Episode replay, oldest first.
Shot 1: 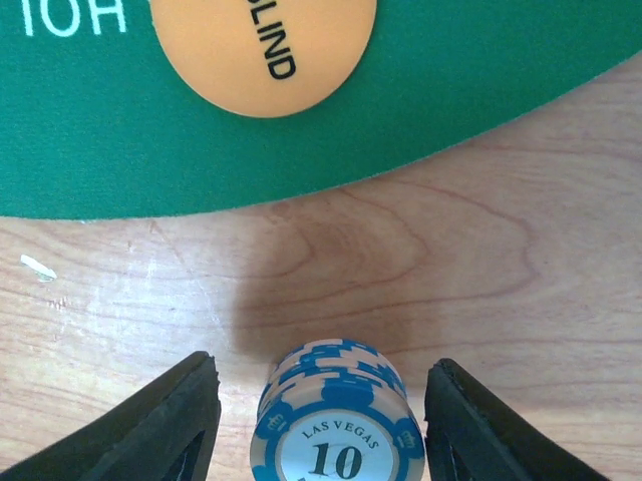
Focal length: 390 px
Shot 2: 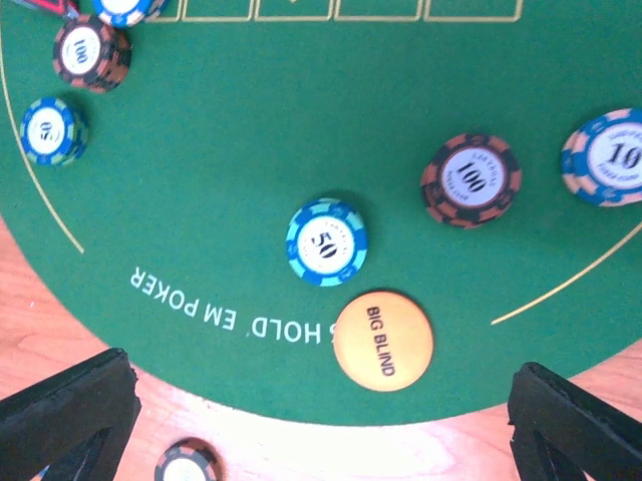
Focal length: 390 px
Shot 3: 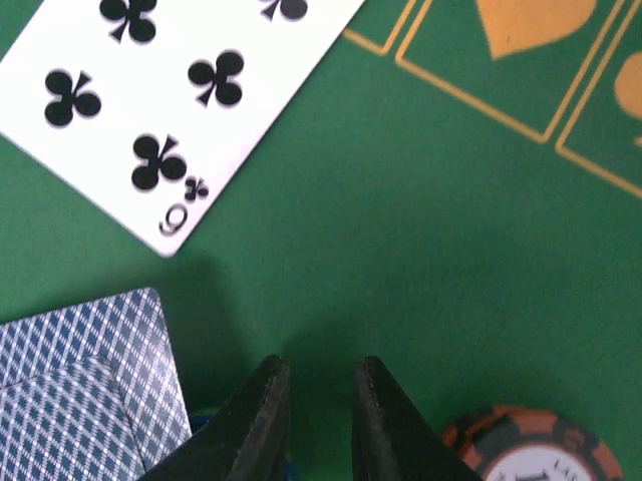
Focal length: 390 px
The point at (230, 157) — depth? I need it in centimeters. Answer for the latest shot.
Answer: ~9.6 cm.
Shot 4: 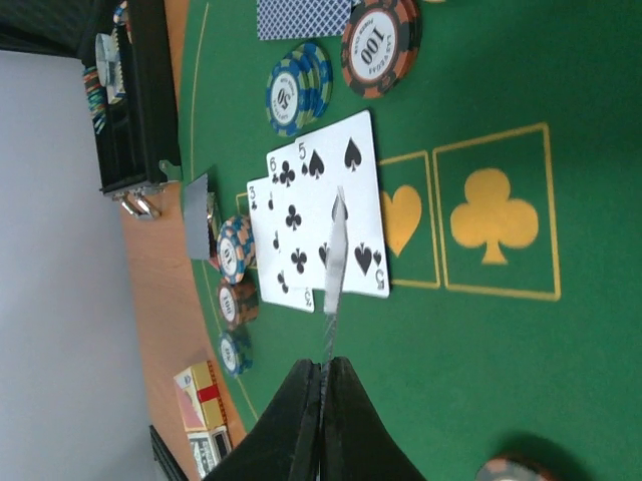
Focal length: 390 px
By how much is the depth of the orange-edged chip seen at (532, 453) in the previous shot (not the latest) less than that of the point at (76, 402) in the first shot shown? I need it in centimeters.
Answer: 2.8 cm.
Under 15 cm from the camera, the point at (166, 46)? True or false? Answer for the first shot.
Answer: True.
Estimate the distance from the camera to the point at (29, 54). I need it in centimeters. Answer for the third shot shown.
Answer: ~9.6 cm.
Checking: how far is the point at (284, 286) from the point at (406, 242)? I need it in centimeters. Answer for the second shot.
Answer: ~6.8 cm.
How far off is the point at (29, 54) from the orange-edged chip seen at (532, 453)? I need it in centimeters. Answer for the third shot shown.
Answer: ~15.3 cm.
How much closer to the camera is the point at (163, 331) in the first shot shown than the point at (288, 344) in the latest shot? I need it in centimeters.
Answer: 15.8 cm.
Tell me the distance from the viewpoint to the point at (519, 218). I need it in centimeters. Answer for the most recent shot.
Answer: ~12.9 cm.
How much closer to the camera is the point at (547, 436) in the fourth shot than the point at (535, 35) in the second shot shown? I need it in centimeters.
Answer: 4.7 cm.
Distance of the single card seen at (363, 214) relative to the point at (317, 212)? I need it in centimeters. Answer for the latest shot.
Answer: ~3.6 cm.
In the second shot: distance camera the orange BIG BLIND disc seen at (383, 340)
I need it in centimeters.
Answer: ~19.3 cm.
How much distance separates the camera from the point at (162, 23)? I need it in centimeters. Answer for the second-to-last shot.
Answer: ~9.6 cm.
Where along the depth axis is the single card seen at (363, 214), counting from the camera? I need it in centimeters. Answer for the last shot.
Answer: ~18.6 cm.
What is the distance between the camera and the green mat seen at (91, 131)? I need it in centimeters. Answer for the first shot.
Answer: ~9.5 cm.
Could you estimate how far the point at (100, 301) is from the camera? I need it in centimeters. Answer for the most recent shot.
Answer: ~72.2 cm.
